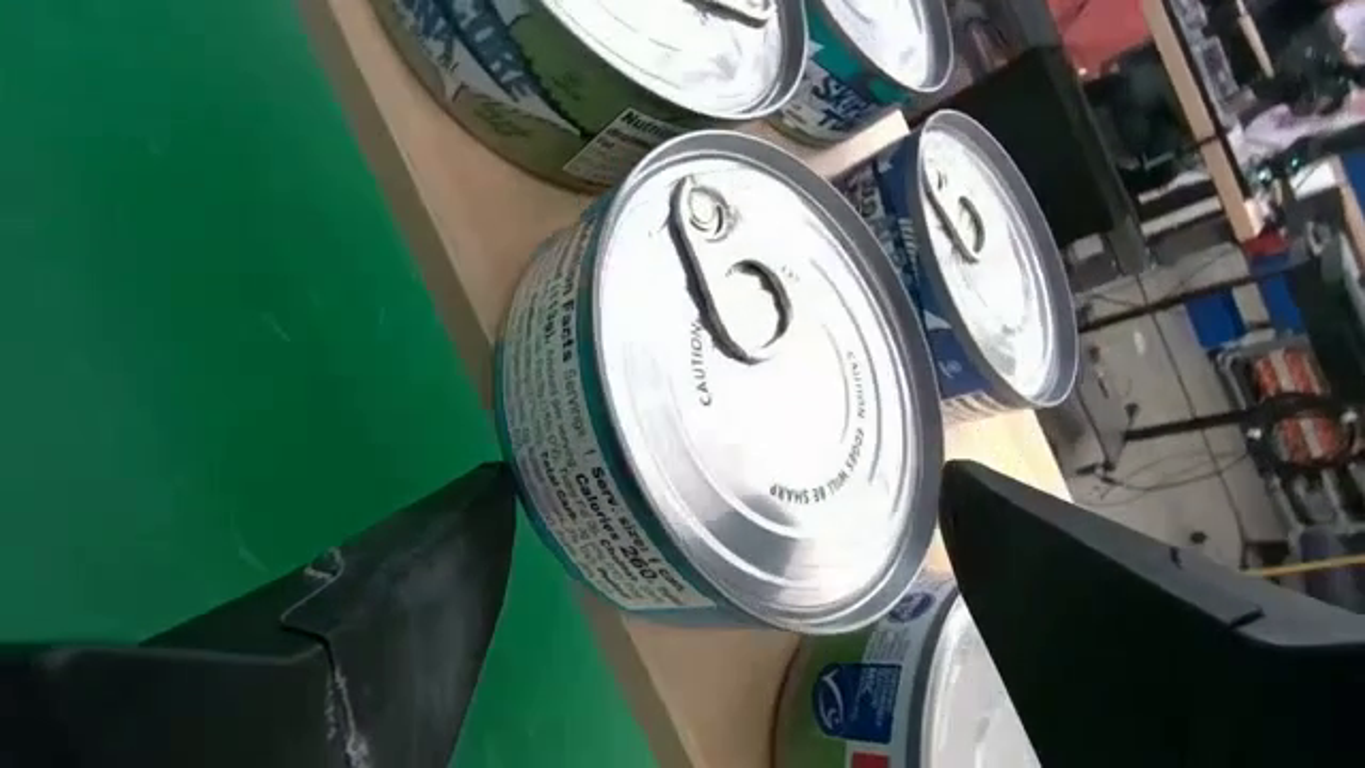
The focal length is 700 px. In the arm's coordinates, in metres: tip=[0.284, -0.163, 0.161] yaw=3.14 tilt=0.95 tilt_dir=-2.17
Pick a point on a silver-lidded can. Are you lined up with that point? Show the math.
Silver-lidded can: pixel (717, 395)
Spot straight below the gripper: (746, 496)
Gap right in the picture ≈ -0.012 m
Gap up in the picture ≈ 0.011 m
Picture right, in the arm's axes = (cos(yaw), sin(yaw)) = (cos(3.14), sin(3.14)) = (-1.000, 0.002)
Picture up, in the arm's axes = (-sin(yaw), cos(yaw)) = (-0.002, -1.000)
Move = gap right · picture right + gap up · picture up = -0.012 · (-1.000, 0.002) + 0.011 · (-0.002, -1.000) = (0.012, -0.011) m
Goal = tip + move = (0.284, -0.163) + (0.012, -0.011) = (0.296, -0.174) m
Length of the move = √(0.012² + (-0.011)²) = 0.016 m
Lined up (within 0.02 m)? 0.016 < 0.02, so yes
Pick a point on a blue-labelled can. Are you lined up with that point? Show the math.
Blue-labelled can: pixel (879, 60)
Spot straight below the gripper: (746, 496)
Gap right in the picture ≈ 0.043 m
Gap up in the picture ≈ 0.111 m
Picture right, in the arm's axes = (cos(yaw), sin(yaw)) = (cos(3.14), sin(3.14)) = (-1.000, 0.002)
Picture up, in the arm's axes = (-sin(yaw), cos(yaw)) = (-0.002, -1.000)
Move = gap right · picture right + gap up · picture up = 0.043 · (-1.000, 0.002) + 0.111 · (-0.002, -1.000) = (-0.043, -0.111) m
Goal = tip + move = (0.284, -0.163) + (-0.043, -0.111) = (0.241, -0.274) m
Length of the move = √((-0.043)² + (-0.111)²) = 0.119 m
Lined up (within 0.02 m)? 0.119 ≥ 0.02, so no
